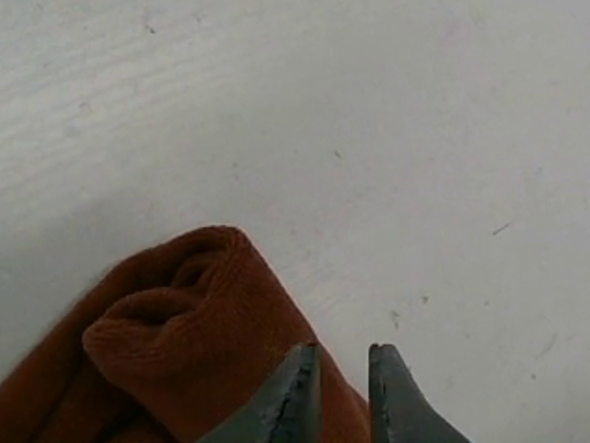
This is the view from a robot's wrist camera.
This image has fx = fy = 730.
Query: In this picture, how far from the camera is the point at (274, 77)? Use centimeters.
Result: 25.4 centimeters
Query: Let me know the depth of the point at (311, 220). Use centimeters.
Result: 25.8 centimeters
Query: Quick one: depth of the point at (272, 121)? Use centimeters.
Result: 25.3 centimeters
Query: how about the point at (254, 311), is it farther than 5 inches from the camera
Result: yes
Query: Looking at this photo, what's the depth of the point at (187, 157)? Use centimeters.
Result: 24.0 centimeters
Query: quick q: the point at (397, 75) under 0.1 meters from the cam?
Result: no
